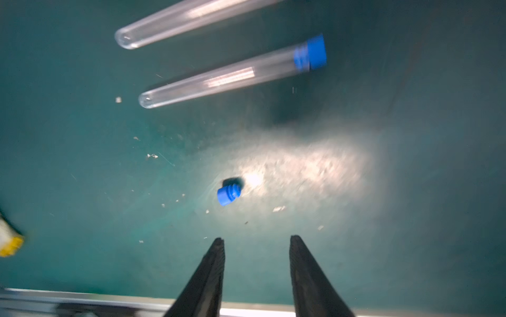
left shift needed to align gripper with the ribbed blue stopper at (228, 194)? Yep.
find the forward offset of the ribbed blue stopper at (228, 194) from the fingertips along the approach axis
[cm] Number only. 6.5
